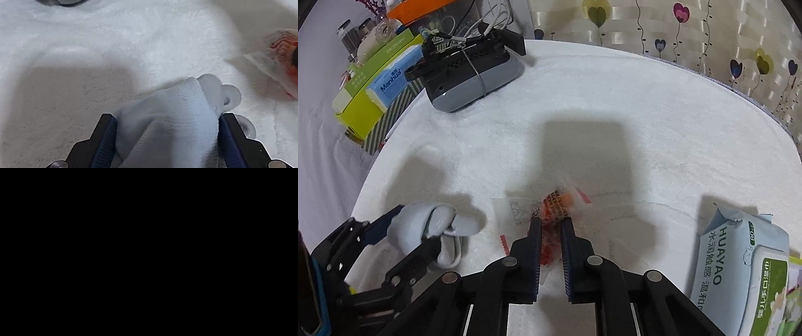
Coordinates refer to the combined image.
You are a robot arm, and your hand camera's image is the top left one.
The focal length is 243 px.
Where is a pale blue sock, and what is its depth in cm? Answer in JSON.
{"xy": [167, 144], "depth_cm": 9.6}
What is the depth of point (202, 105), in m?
0.107
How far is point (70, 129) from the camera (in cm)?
13.8
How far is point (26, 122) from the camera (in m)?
0.137
